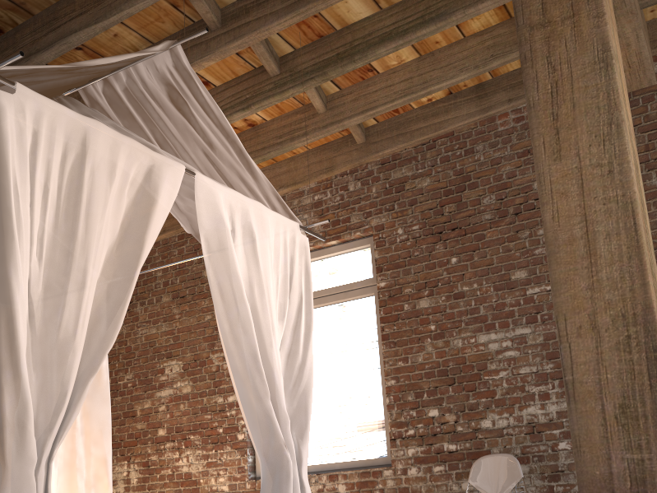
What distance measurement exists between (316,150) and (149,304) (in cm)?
213

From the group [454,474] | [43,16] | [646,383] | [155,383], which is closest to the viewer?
[646,383]

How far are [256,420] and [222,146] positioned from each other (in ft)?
4.30

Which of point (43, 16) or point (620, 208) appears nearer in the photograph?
point (620, 208)

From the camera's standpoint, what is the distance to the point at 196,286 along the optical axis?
21.3ft

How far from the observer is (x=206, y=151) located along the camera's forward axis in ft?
11.9

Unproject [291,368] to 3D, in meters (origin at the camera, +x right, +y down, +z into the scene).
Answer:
(-0.18, 0.59, 3.47)

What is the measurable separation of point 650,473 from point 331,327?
3961 millimetres

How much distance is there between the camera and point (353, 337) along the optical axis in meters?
5.64

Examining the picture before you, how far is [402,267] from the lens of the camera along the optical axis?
546cm

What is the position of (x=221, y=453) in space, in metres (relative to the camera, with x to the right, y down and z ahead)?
(-0.88, 1.71, 5.91)

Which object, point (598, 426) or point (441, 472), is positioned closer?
point (598, 426)

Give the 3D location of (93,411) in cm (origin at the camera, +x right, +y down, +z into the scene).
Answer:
(-141, 99, 436)

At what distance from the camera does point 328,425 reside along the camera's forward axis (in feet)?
18.2

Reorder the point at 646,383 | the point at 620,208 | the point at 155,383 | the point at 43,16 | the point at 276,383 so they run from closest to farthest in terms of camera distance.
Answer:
the point at 646,383 → the point at 620,208 → the point at 276,383 → the point at 43,16 → the point at 155,383

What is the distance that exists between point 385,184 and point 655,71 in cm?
205

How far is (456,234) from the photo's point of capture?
17.4 feet

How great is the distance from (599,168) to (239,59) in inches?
126

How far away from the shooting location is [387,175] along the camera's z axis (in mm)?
5737

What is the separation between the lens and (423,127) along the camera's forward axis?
5.61m

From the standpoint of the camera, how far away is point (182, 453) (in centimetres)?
612

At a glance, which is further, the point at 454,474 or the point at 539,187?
the point at 454,474

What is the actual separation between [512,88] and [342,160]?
4.70ft
